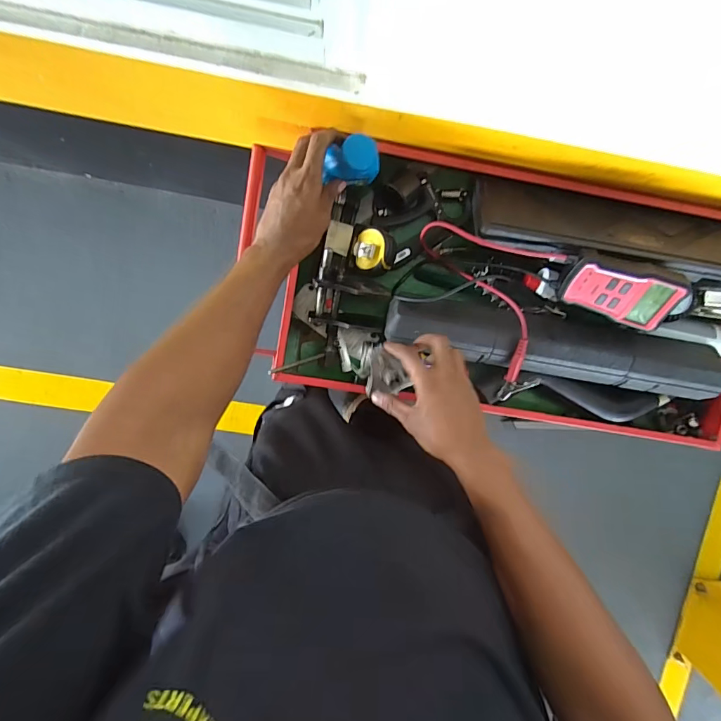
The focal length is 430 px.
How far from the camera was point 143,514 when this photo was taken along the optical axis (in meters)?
0.230

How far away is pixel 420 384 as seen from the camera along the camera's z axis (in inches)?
19.66

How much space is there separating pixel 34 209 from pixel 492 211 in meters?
1.409

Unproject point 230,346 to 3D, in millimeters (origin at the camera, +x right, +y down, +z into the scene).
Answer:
(-109, -12, 362)

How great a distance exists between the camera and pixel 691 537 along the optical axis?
147.2 centimetres

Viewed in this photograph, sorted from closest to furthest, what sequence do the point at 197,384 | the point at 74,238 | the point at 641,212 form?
the point at 197,384 → the point at 641,212 → the point at 74,238

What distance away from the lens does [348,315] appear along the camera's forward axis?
2.164 ft

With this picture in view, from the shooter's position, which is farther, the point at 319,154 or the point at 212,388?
the point at 319,154

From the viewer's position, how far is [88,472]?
0.234 m

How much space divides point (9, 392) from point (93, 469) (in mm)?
1563

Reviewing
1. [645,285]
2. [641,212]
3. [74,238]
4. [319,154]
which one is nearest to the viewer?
[319,154]

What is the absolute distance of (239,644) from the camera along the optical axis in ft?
0.736

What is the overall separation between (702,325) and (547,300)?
26.4cm

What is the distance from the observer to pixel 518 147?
1.782 ft

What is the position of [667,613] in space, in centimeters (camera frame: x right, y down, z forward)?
(108.7, 89.4, 152.0)

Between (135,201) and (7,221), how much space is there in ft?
1.267

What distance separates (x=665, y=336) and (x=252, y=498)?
60.0 centimetres

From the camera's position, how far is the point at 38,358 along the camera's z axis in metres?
1.493

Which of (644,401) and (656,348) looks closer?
(656,348)

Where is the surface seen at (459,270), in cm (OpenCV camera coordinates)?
(15.0, -13.7, 65.2)

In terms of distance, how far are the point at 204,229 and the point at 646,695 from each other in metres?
1.422

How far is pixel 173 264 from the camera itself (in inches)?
55.63

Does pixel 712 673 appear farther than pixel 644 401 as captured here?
Yes
